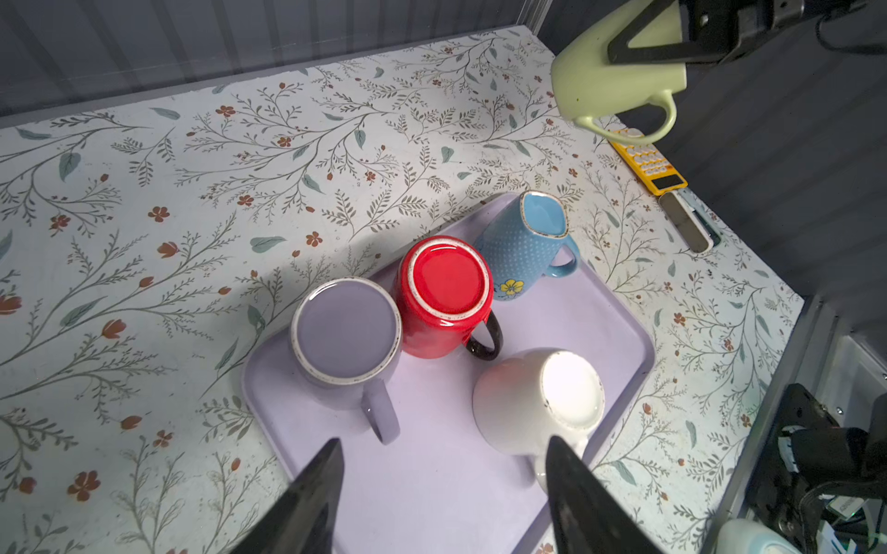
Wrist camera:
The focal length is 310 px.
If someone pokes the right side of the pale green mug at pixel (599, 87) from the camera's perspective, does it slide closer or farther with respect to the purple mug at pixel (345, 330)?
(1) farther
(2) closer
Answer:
(2) closer
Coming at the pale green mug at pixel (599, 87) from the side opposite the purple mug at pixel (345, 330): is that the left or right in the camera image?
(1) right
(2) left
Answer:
(1) right
